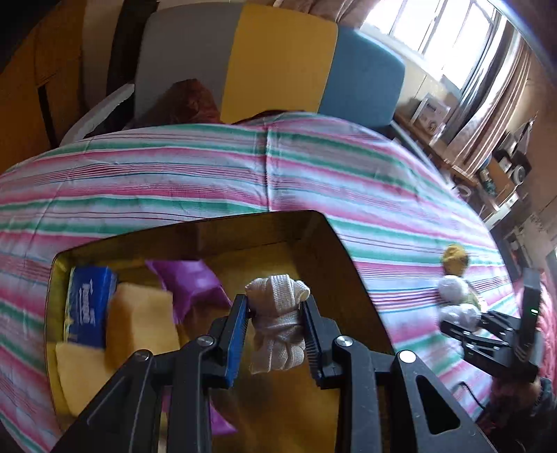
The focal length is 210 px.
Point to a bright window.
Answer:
[434,31]

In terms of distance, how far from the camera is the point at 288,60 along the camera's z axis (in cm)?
56.8

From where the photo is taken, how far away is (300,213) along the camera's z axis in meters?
0.203

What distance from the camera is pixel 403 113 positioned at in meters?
0.982

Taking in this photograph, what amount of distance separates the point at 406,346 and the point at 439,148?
114.4cm

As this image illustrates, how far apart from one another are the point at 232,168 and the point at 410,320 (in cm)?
32.4

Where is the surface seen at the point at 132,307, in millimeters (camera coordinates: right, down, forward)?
(-88, 40, 108)

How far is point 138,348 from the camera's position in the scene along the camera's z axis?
98 millimetres

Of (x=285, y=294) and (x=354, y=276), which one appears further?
(x=354, y=276)

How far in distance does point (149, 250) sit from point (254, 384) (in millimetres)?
152

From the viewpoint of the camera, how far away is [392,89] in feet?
2.147

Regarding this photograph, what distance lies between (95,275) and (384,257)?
1.107 ft

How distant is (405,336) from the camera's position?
8.22 inches

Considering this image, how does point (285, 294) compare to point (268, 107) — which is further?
point (268, 107)

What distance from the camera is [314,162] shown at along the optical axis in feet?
1.143

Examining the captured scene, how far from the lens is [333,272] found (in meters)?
0.201

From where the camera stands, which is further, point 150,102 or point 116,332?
point 150,102

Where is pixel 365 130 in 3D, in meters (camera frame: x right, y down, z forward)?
(0.204, -0.251, 0.400)
